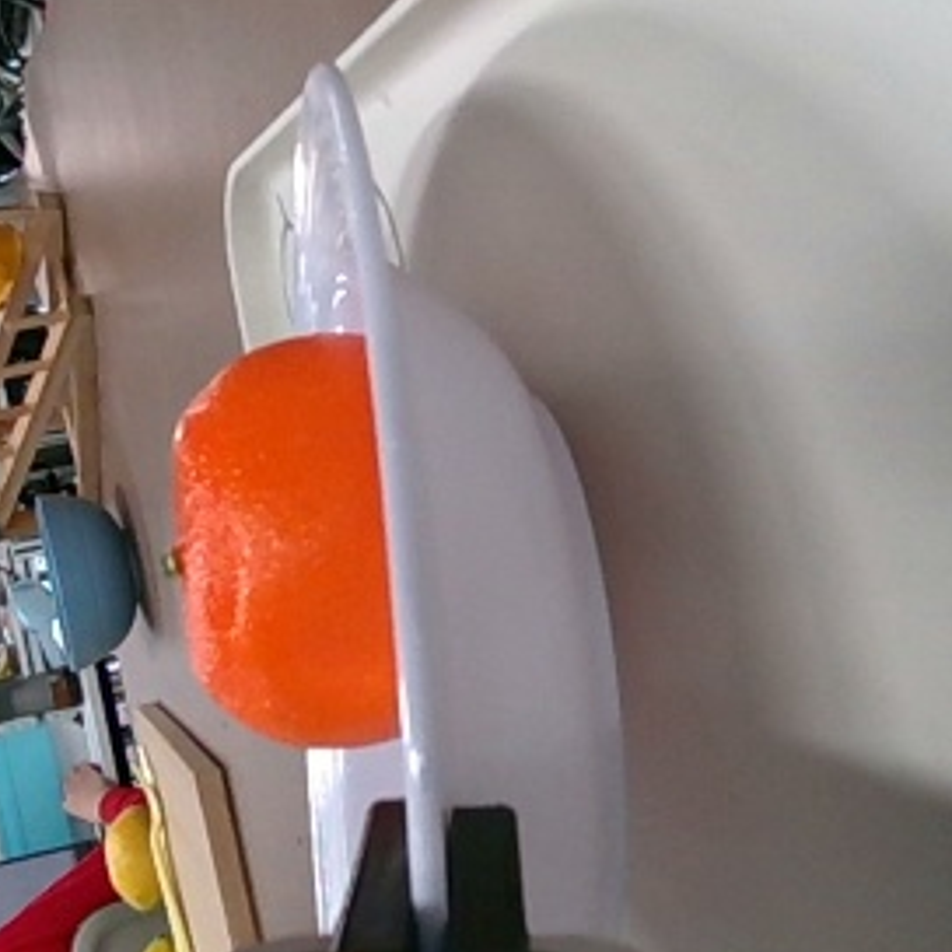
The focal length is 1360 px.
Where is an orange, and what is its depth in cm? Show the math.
Location: (278, 505)
Edges: (259, 349), (293, 743)
Apparent size = sqrt((293 - 259)^2 + (743 - 349)^2) = 395 px
Real size ≈ 6.3 cm
Depth = focal length * real size / apparent size = 1360 * 6.3 / 395 = 21.7 cm
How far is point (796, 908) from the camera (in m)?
0.197
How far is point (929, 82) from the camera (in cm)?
14.3
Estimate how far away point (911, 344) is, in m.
0.153
